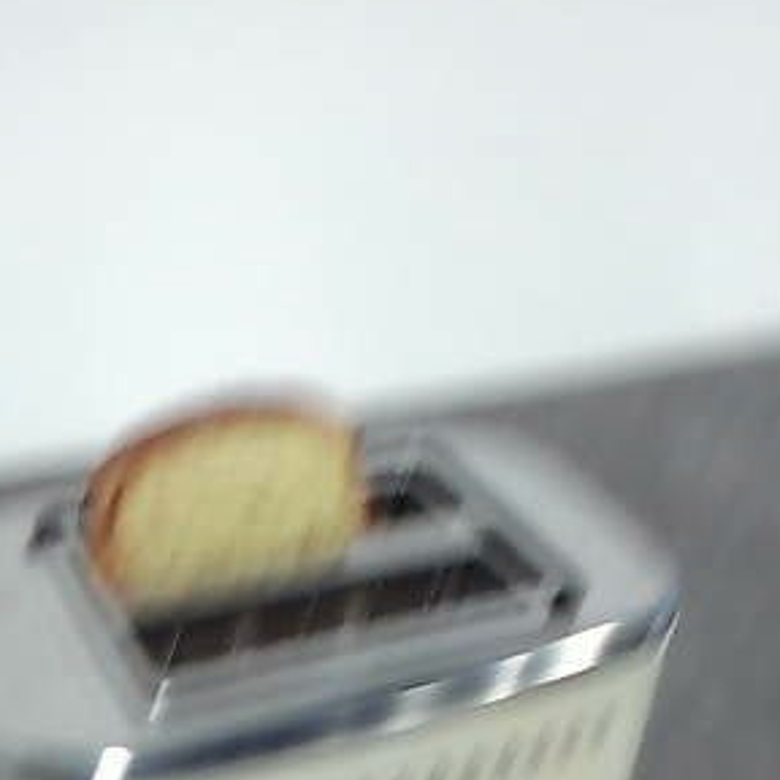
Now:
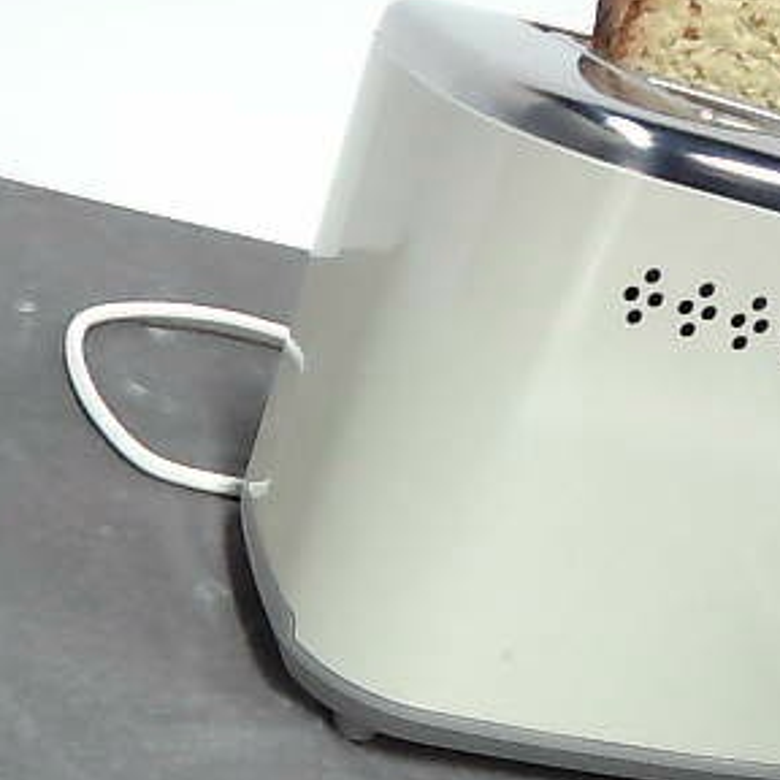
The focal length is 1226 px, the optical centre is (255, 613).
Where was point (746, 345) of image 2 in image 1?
out of view
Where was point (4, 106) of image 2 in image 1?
out of view
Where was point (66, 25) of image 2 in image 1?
out of view
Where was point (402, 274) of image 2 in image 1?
out of view
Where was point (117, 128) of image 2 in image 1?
out of view
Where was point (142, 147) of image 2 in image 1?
out of view
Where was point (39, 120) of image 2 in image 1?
out of view
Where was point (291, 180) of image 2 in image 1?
out of view
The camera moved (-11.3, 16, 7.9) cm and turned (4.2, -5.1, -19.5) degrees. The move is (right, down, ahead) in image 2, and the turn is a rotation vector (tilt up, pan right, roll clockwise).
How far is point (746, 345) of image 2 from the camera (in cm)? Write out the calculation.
Same point in image 1: out of view, so can't triangulate
Estimated depth ≈ 28.5 cm
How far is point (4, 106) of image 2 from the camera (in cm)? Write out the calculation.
Same point in image 1: out of view, so can't triangulate
Estimated depth ≈ 71.7 cm
